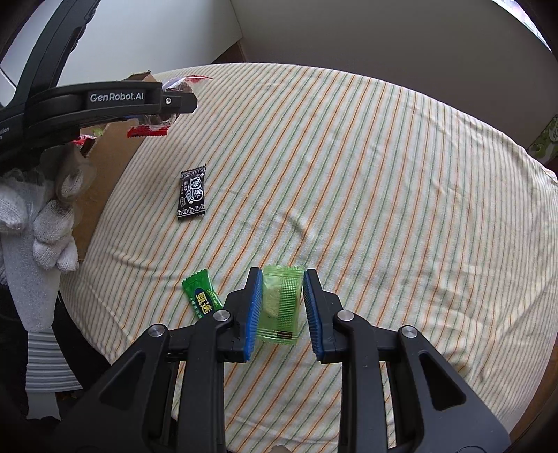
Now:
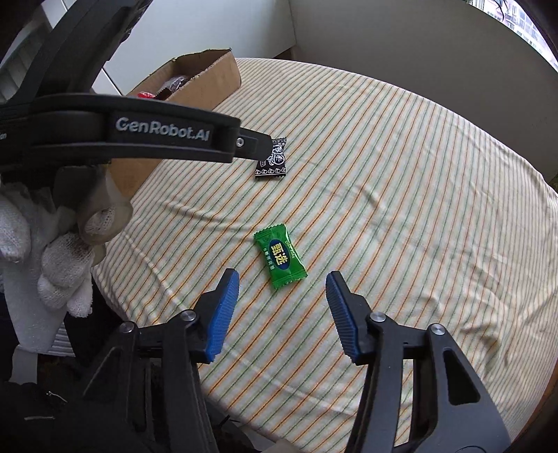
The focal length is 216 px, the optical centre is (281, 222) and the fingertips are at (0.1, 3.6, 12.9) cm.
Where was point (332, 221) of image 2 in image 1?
[254, 260]
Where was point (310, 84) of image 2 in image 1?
[236, 89]
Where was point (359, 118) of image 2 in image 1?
[287, 122]
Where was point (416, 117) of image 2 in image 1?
[360, 105]
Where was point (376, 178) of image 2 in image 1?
[305, 198]
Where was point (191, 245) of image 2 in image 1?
[136, 294]
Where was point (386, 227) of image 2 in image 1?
[316, 260]
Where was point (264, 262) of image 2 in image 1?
[193, 310]
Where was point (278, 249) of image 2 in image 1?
[202, 298]
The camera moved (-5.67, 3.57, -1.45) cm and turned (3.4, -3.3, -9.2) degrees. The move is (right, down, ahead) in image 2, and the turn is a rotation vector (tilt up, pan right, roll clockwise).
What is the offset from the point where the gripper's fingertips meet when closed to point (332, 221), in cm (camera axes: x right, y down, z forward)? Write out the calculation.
Same point in image 1: (254, 260)
Lens distortion: small
With the camera's turn undone = (254, 260) rotated by (-3.4, 3.3, 9.2) degrees = (259, 269)
Parallax in x = 259 - 332 = -73 px
Pixels from centre = 259 - 281 = -22 px
Depth = (focal length × move right - pixels from centre × move ahead) / parallax = (216 × (-5.67) - (-22) × (-1.45)) / (-73) = (-1224.72 - 31.9) / (-73) = -1256.62 / (-73) = 17.2 cm
Right of the camera = (x - centre x) × depth / focal length = (332 - 281) × 17.2 / 216 = 4.1 cm
Down from the camera = (y - centre y) × depth / focal length = (221 - 222) × 17.2 / 216 = -0.1 cm
From the fingertips = (right, down, depth) - fingertips = (4.1, -0.1, 17.2) - (0.1, 3.6, 12.9) = (4.0, -3.7, 4.3) cm
Between the fingers? no
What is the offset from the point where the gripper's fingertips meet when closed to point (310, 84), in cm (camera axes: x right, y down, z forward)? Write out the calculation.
Same point in image 1: (236, 89)
Lens distortion: too large to triangulate
Depth by eye ≈ 24.8 cm
Right of the camera ≈ 4.1 cm
Down from the camera ≈ -18.9 cm
From the fingertips = (right, down, depth) - fingertips = (4.1, -18.9, 24.8) - (0.1, 3.6, 12.9) = (4.0, -22.5, 11.9) cm
Between the fingers? no
